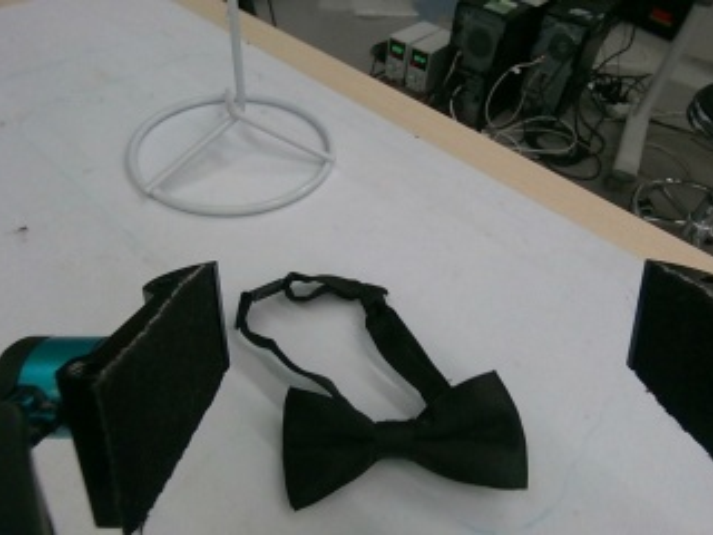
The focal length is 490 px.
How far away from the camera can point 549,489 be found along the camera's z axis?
20.1cm

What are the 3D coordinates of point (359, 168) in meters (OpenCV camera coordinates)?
(0.003, -0.069, 0.338)

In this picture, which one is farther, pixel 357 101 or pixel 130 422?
pixel 357 101

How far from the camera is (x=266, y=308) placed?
254mm

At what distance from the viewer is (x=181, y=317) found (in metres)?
0.081

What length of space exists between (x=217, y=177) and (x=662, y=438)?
291mm

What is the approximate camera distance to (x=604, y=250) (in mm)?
300

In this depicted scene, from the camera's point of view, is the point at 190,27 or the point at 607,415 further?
the point at 190,27

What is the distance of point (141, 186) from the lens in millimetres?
305

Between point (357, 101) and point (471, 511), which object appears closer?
point (471, 511)

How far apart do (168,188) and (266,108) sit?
0.114 m

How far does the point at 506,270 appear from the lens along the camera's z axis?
28.3 centimetres

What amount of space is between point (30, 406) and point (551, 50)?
1.689 metres

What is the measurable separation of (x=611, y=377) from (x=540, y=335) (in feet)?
0.130

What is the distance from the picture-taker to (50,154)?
32.5 centimetres

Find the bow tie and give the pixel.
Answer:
(406, 433)

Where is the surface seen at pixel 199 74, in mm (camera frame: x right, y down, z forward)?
(-130, -161, 408)

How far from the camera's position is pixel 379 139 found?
364 millimetres
